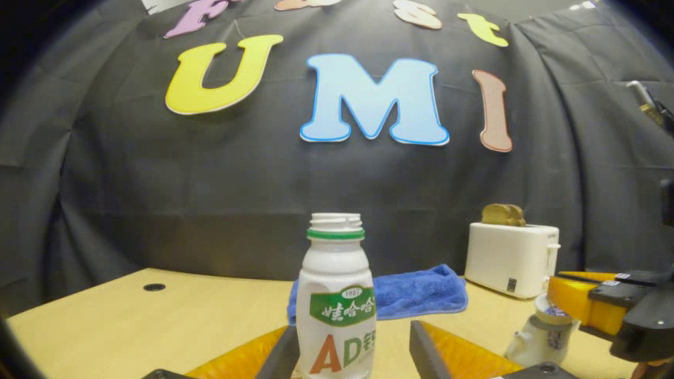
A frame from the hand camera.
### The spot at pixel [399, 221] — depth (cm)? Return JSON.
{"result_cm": 53.8}

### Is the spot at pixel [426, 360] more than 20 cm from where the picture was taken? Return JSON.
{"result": false}

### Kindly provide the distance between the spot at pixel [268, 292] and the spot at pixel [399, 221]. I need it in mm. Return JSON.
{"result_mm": 338}

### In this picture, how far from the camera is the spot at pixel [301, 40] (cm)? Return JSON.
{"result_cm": 58.8}

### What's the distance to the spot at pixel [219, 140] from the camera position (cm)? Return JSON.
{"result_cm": 55.5}

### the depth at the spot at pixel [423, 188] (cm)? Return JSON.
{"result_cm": 54.4}

